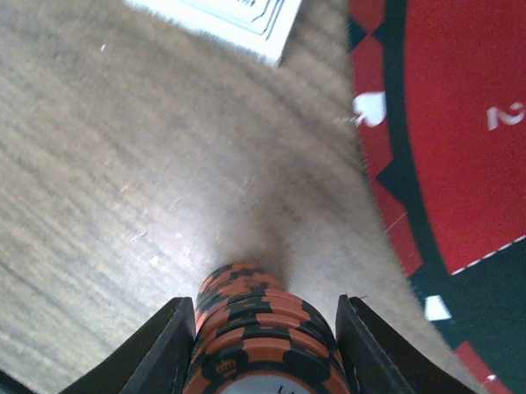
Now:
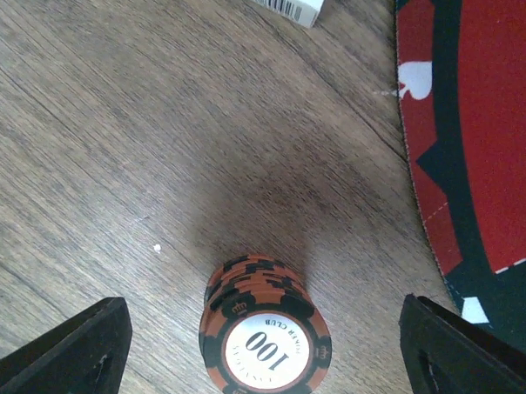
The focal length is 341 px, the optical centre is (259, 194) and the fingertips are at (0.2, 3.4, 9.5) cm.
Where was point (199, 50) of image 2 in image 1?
[184, 90]
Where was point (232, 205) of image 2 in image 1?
[218, 221]
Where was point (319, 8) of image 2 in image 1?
[280, 54]
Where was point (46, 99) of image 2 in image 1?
[57, 136]
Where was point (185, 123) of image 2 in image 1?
[175, 153]
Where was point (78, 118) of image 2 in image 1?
[84, 151]
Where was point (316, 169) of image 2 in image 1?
[289, 187]
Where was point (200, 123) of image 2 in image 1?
[188, 151]
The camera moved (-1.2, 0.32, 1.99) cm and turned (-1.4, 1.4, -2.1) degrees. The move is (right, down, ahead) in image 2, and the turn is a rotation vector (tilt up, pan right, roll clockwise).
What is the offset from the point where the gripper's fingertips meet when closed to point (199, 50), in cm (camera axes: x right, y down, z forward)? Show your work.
Match in image 1: (184, 90)
Lens distortion: small
Corrected for the turn = (184, 90) rotated by (1.4, -1.4, 2.1) degrees = (179, 77)
Parallax in y = 77 - 50 = 27 px
Pixels from centre = 77 - 194 = -117 px
Depth = (focal length × move down - pixels from centre × move ahead) / parallax = (341 × 0.32 - (-117) × 1.99) / 27 = (109.12 - (-232.83)) / 27 = 341.95 / 27 = 12.7 cm
Right of the camera = (x - centre x) × depth / focal length = (199 - 259) × 12.7 / 341 = -2.2 cm
Down from the camera = (y - centre y) × depth / focal length = (50 - 194) × 12.7 / 341 = -5.4 cm
Offset = (right, down, depth) - fingertips = (-2.2, -5.4, 12.7) - (0.2, 3.4, 9.5) = (-2.4, -8.8, 3.2) cm
Would closing now pinch that exact spot? no
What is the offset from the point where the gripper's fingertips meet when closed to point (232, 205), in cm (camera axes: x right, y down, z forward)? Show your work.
Match in image 1: (218, 221)
Lens distortion: small
Corrected for the turn = (218, 221) rotated by (1.4, -1.4, 2.1) degrees = (209, 211)
Parallax in x = 209 - 232 = -23 px
Pixels from centre = 209 - 259 = -50 px
Depth = (focal length × move right - pixels from centre × move ahead) / parallax = (341 × (-1.2) - (-50) × 1.99) / (-23) = (-409.2 - (-99.5)) / (-23) = -309.7 / (-23) = 13.5 cm
Right of the camera = (x - centre x) × depth / focal length = (232 - 259) × 13.5 / 341 = -1.1 cm
Down from the camera = (y - centre y) × depth / focal length = (205 - 194) × 13.5 / 341 = 0.4 cm
Offset = (right, down, depth) - fingertips = (-1.1, 0.4, 13.5) - (0.2, 3.4, 9.5) = (-1.3, -3.0, 4.0) cm
Would closing now pinch that exact spot? no
